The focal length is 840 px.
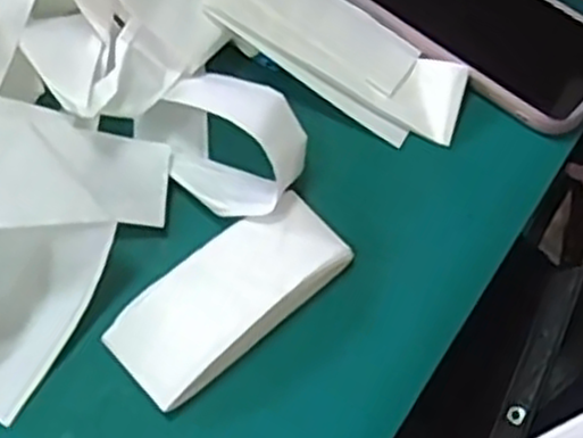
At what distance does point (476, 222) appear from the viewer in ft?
1.413

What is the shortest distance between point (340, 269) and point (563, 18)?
0.215 meters

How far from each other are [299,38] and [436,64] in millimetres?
78

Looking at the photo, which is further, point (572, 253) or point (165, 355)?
point (572, 253)

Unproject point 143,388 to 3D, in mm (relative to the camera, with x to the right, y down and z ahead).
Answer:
(-65, 75, 375)

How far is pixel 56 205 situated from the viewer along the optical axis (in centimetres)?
36.7

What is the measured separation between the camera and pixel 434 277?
1.358 feet

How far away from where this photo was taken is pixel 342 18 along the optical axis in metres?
0.476

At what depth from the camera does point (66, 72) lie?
41.4cm

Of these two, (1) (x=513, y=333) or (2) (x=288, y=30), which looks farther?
(1) (x=513, y=333)

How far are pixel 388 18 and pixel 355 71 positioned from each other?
5.1 centimetres

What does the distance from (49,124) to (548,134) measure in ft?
0.858

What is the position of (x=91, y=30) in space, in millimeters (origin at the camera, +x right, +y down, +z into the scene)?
(-104, -98, 439)

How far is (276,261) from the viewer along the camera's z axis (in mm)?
404

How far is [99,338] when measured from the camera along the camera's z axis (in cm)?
38.6

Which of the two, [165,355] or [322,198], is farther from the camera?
[322,198]

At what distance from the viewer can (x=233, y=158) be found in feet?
1.437

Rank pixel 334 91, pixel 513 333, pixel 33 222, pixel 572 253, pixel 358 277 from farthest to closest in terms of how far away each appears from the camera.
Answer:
pixel 572 253 > pixel 513 333 > pixel 334 91 > pixel 358 277 > pixel 33 222

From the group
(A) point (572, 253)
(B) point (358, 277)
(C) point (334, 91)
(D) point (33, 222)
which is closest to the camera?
(D) point (33, 222)

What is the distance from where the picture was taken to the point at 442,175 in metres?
0.445

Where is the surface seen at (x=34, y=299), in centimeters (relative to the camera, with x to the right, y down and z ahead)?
(-11.9, 3.7, 39.3)

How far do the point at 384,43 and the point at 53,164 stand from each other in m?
0.204

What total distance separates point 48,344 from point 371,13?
0.257 m
